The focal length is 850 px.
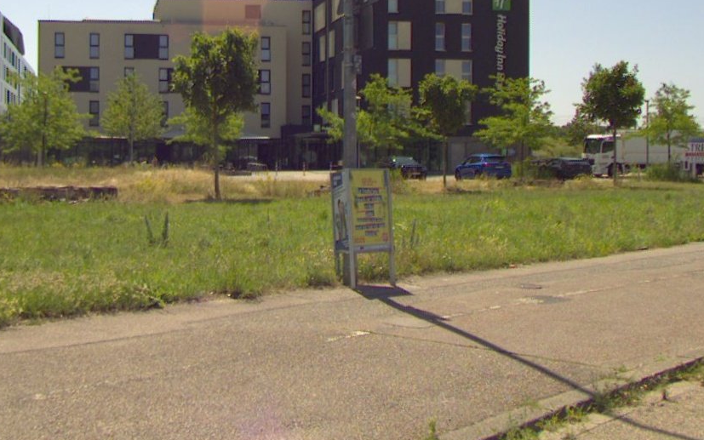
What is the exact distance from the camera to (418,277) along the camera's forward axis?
10.2 meters

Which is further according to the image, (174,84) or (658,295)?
(174,84)

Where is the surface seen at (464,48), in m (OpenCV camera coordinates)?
(9.06, -13.83, 72.89)

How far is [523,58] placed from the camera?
244 ft

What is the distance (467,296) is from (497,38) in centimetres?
6744

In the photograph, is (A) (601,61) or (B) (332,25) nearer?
(A) (601,61)

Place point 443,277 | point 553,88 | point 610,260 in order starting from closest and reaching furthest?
1. point 443,277
2. point 610,260
3. point 553,88

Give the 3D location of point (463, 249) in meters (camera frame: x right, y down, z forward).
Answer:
(1.37, 0.35, 11.41)

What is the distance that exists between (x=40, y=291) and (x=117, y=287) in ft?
2.29

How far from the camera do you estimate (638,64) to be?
4350 centimetres

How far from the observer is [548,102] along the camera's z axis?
51886mm

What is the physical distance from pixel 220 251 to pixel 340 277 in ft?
5.54

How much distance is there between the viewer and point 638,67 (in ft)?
144

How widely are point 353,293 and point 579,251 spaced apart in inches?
215

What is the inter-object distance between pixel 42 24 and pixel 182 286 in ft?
233

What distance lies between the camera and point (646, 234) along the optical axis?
15.4 meters

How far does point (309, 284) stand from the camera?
9.27 meters

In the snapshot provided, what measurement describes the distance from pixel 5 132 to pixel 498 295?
38.9 meters

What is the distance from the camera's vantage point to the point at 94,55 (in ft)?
242

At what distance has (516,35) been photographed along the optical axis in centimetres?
7415

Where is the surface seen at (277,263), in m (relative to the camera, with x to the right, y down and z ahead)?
(-0.89, 0.50, 10.07)

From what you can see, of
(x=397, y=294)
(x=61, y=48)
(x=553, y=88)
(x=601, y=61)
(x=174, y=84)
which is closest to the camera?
(x=397, y=294)

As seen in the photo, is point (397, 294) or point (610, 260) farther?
point (610, 260)
